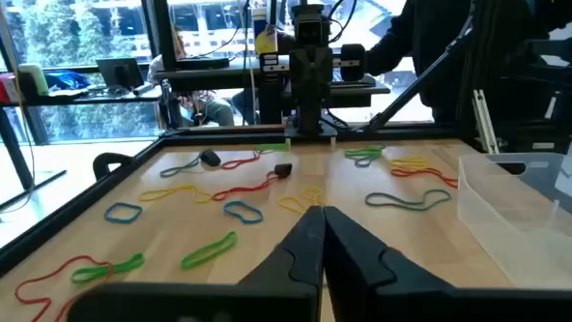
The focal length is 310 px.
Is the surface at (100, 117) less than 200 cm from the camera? no
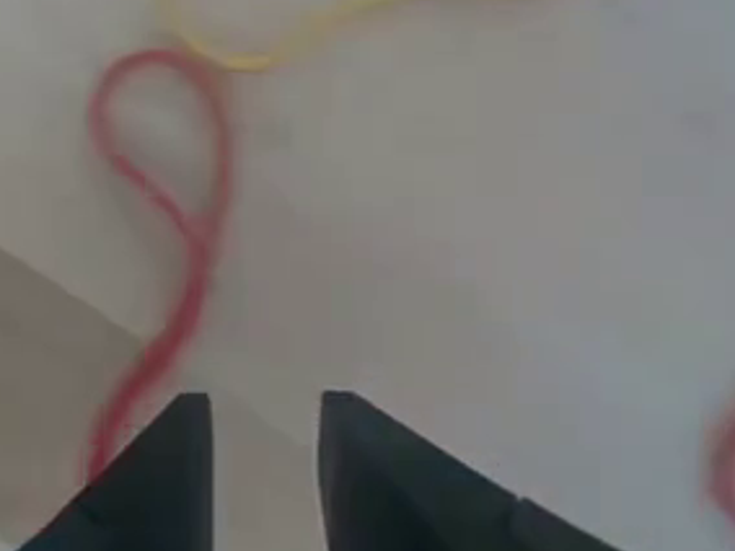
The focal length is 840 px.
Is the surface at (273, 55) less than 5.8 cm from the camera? no
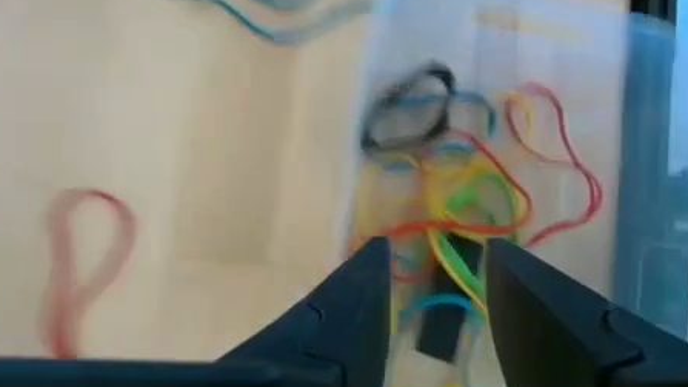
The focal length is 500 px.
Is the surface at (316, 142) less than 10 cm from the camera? no
